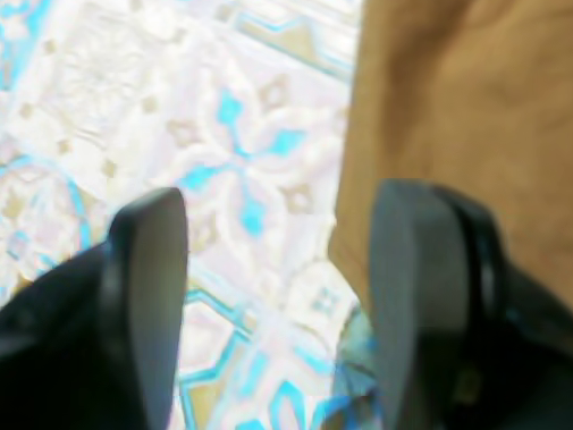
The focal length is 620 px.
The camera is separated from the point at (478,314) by 8 cm.
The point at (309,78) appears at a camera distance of 25 cm.
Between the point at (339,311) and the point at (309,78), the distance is 9 cm.
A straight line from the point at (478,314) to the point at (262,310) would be 17 cm long.
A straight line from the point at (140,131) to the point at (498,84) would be 15 cm long.
